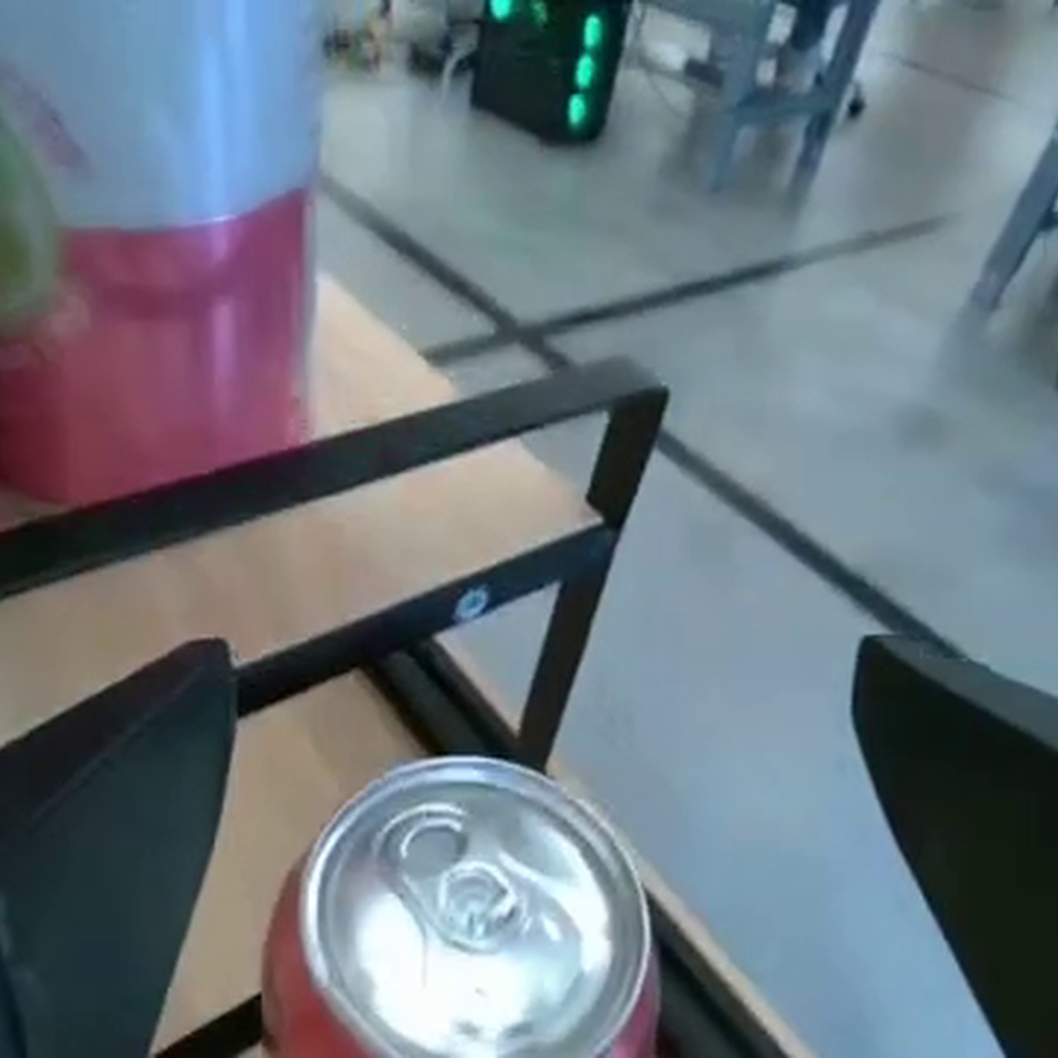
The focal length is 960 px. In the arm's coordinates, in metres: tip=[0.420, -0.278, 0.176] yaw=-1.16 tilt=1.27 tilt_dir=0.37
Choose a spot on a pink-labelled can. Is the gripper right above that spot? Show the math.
Pink-labelled can: at (459, 936)
Where the gripper would land: (480, 922)
Error right in the picture ~ -0.003 m
Error up in the picture ~ -0.002 m
Picture right, in the arm's axes = (cos(yaw), sin(yaw)) = (cos(-1.16), sin(-1.16)) = (0.399, -0.917)
Picture up, in the arm's axes = (-sin(yaw), cos(yaw)) = (0.917, 0.399)
Move = error right * picture right + error up * picture up = -0.003 * (0.399, -0.917) + (-0.002) * (0.917, 0.399) = (-0.003, 0.002) m
Goal = tip + move = (0.420, -0.278) + (-0.003, 0.002) = (0.417, -0.276) m
Length of the move = sqrt((-0.003)**2 + 0.002**2) = 0.004 m
Lined up (within 0.02 m)? 0.004 < 0.02, so yes
